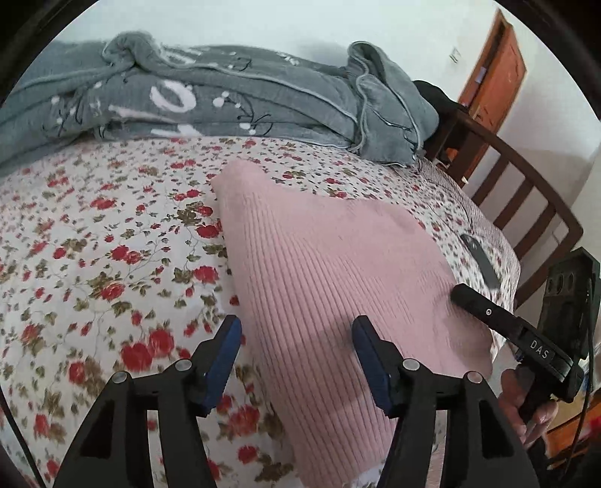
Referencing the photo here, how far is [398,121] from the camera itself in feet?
1.655

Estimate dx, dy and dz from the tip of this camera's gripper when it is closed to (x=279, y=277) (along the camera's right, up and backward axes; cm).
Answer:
(-1.1, 2.4, -1.4)

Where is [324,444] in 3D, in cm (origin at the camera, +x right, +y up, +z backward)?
(1.4, -9.3, -8.9)

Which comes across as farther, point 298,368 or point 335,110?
point 335,110

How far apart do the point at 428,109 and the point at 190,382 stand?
2.673 ft

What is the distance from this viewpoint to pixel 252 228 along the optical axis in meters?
0.172

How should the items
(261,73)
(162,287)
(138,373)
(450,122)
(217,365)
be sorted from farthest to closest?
(450,122) → (261,73) → (162,287) → (138,373) → (217,365)

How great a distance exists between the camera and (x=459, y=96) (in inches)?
35.32

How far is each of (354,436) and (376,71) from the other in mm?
771

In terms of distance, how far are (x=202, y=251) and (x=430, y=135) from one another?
790mm

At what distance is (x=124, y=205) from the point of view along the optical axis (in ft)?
0.685

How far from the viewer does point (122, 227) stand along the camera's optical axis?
18.7 centimetres

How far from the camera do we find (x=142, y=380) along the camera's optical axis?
2.42 inches

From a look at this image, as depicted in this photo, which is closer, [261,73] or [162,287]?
[162,287]

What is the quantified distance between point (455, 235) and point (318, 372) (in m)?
0.454

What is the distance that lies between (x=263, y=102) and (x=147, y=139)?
244 mm

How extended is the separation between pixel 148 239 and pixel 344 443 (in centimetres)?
22.6

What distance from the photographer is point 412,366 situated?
0.234 ft

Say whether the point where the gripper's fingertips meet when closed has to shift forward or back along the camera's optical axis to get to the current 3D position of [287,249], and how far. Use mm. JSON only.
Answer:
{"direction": "forward", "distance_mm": 28}

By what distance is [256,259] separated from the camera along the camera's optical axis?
15.6 cm

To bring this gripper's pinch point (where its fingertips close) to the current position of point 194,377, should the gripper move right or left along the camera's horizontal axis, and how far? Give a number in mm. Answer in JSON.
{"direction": "left", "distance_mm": 36}

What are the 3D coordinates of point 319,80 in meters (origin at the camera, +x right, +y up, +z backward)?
(0.056, 0.436, -0.433)

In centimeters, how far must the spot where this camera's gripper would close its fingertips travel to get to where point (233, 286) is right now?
7.5

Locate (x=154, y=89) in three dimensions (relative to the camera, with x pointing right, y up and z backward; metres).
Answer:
(-0.256, 0.308, -0.267)

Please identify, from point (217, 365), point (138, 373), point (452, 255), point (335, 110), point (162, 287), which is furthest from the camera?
point (335, 110)

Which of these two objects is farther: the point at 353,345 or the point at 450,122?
the point at 450,122

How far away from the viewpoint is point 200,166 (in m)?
0.310
